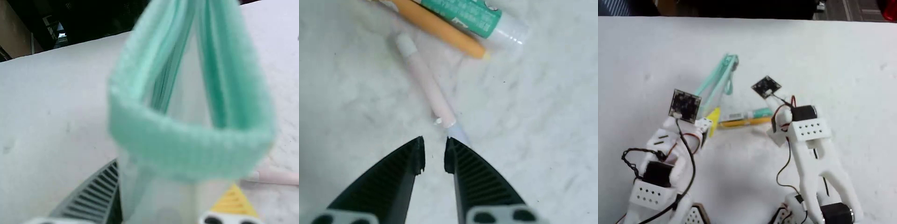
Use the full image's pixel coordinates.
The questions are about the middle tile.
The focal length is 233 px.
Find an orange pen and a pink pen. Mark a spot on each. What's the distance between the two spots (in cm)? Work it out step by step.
Orange pen: pixel (422, 20), depth ~ 14.8 cm
Pink pen: pixel (424, 82), depth ~ 16.7 cm
Offset in the image plane ~ 3.7 cm
Depth offset = 16.7 - 14.8 = 1.9 cm
Distance = sqrt(offset in the image plane**2 + depth offset**2) = sqrt(3.7**2 + 1.9**2) = 4.2 cm
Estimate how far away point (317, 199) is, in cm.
18.9
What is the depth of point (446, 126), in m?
0.176
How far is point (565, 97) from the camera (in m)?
0.175
